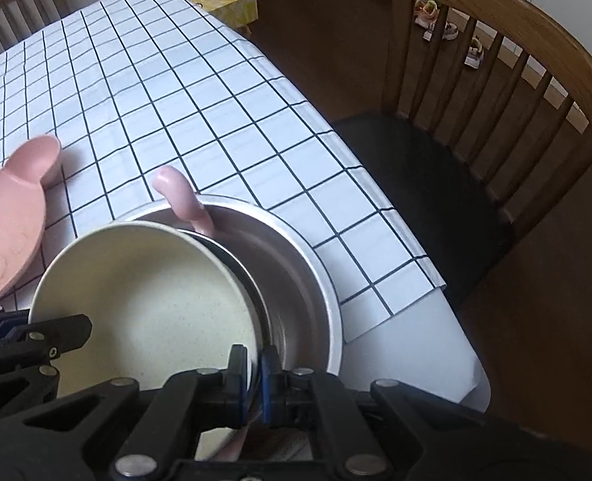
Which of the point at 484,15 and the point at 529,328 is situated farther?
the point at 529,328

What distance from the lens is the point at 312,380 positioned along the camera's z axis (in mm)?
98

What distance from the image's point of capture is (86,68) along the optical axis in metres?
0.422

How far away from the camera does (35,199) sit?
30.6 cm

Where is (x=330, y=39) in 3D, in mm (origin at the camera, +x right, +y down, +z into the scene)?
(176, -915, 1607)

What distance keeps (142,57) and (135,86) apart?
0.061 meters

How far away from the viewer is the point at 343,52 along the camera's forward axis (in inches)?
61.30

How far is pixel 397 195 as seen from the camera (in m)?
0.682

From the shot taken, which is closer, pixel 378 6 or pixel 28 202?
pixel 28 202

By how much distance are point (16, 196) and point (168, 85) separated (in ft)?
0.662

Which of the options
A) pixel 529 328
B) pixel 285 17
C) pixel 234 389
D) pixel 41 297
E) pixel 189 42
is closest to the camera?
pixel 234 389

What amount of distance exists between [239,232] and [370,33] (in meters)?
1.750

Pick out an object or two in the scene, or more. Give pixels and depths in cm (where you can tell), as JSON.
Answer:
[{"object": "wooden chair", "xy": [497, 78]}, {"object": "yellow box", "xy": [222, 0], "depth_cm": 109.5}, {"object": "cream speckled bowl", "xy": [146, 304], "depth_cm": 17.5}]

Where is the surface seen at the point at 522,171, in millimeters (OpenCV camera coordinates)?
(411, -129, 612)

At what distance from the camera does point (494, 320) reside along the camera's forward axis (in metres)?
0.965

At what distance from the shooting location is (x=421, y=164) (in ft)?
2.350

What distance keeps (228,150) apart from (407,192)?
1.431ft

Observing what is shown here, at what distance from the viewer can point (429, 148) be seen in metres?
0.739
